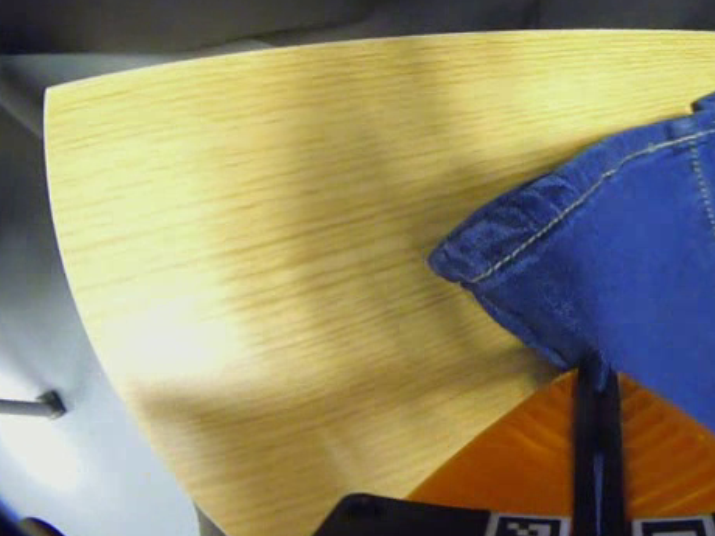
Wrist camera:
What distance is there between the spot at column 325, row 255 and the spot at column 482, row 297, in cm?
5.8 centimeters
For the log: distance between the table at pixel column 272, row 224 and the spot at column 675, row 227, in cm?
18.6 centimeters
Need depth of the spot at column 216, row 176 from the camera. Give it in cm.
16.7 centimeters
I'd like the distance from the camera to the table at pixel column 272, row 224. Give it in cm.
17.1 centimeters
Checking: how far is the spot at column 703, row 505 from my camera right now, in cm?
6.8 centimeters
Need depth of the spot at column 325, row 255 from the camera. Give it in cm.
17.4 centimeters
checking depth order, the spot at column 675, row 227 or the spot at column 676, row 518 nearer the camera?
The spot at column 676, row 518
